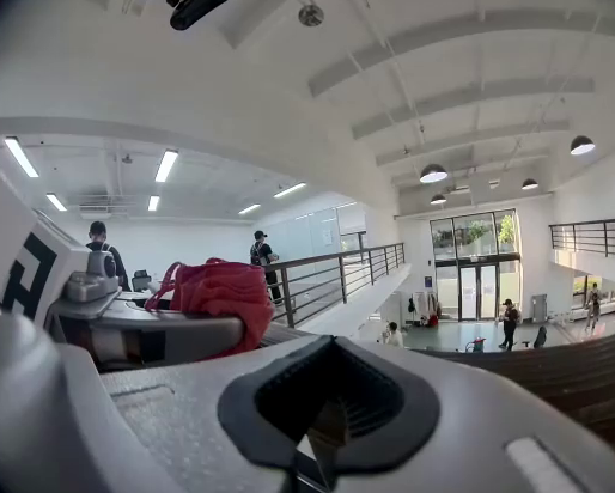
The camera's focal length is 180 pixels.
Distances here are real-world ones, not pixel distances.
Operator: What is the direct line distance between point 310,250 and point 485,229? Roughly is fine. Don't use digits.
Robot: six hundred fifty-eight centimetres
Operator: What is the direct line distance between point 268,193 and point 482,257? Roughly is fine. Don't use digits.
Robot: eight hundred thirty-three centimetres
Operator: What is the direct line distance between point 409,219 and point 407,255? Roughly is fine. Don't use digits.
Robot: one hundred forty-six centimetres
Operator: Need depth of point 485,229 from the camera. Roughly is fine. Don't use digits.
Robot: four hundred eighty-two centimetres
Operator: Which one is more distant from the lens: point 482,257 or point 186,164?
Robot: point 482,257
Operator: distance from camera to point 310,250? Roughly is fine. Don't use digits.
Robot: five hundred seventy-seven centimetres
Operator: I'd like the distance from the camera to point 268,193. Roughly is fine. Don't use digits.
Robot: six hundred twenty-five centimetres
